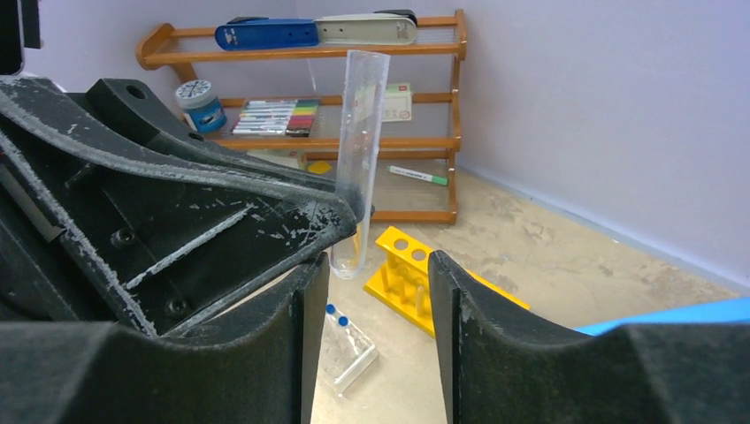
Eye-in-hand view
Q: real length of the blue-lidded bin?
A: 89 mm
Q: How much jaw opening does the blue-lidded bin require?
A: 63 mm
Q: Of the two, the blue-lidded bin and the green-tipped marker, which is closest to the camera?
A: the blue-lidded bin
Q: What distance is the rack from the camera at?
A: 722 mm
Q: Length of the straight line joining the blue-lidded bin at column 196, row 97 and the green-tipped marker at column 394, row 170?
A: 372 mm
